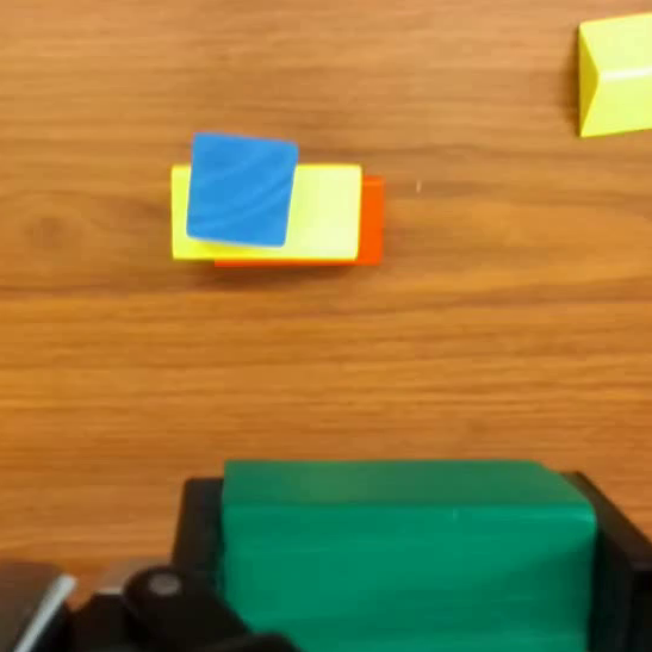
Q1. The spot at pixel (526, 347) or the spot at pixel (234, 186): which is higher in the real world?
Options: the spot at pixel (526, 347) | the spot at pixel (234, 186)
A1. the spot at pixel (234, 186)

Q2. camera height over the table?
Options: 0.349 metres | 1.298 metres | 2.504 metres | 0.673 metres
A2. 0.349 metres

